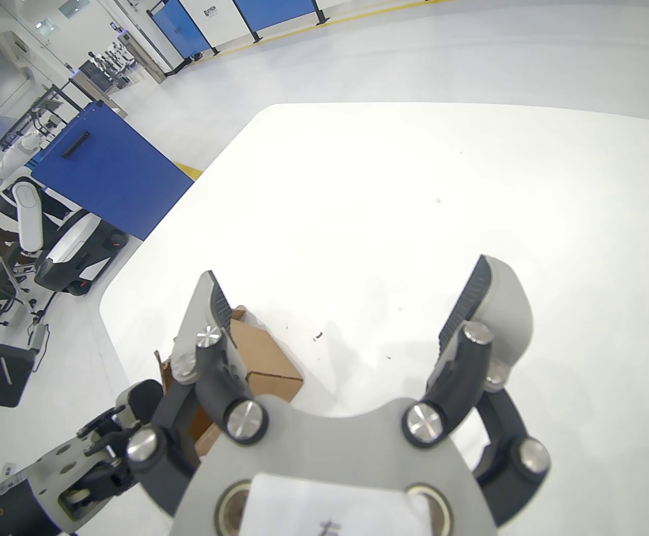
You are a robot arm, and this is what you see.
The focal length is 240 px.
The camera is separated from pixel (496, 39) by 62.3 inches.
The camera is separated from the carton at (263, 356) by 8.5 inches.
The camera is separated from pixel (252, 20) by 133.4 inches.
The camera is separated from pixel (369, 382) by 8.7 inches.
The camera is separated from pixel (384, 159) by 14.0 inches.
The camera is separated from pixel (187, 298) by 14.2 inches.
